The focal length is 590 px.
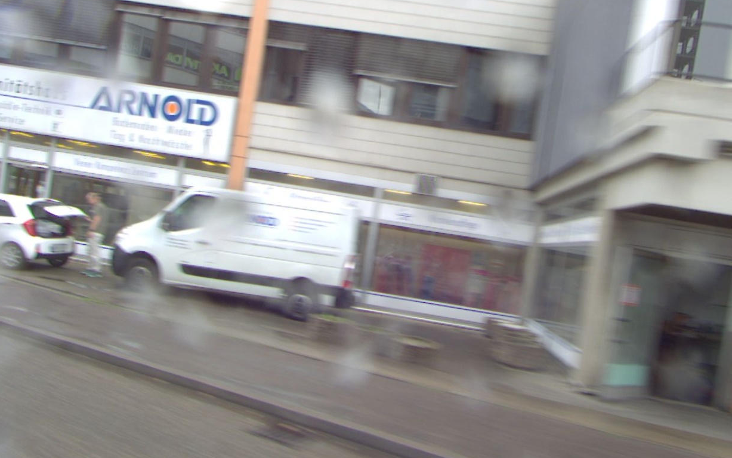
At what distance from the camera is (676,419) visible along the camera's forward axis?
780 centimetres

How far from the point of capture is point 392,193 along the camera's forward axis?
48.7ft

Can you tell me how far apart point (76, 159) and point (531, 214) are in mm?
11382

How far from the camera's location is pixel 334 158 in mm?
14404

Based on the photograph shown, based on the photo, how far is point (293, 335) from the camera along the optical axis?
925 centimetres

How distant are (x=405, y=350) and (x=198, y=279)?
17.0 feet

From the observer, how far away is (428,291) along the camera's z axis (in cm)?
1451

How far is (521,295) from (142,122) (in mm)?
10074

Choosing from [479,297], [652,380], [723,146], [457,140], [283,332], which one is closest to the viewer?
[723,146]

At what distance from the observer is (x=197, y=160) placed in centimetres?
1475

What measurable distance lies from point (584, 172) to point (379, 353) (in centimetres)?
445

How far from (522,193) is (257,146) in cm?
649

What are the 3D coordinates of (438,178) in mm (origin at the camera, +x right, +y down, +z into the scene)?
(1735, -1161, 14137)

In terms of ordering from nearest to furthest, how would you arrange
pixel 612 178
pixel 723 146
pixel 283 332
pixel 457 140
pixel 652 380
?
pixel 723 146 → pixel 612 178 → pixel 283 332 → pixel 652 380 → pixel 457 140

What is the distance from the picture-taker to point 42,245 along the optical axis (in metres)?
12.5

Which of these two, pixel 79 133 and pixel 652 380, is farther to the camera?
pixel 79 133

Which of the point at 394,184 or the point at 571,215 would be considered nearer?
the point at 571,215

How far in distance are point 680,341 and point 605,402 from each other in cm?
710

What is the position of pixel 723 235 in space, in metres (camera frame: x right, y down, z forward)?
(5.40, 0.10, 8.85)

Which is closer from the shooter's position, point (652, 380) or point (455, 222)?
point (652, 380)

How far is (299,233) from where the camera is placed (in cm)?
1143

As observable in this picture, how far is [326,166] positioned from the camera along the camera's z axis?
567 inches

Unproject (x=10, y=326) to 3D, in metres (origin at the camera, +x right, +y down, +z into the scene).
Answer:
(-4.40, 1.16, 7.28)
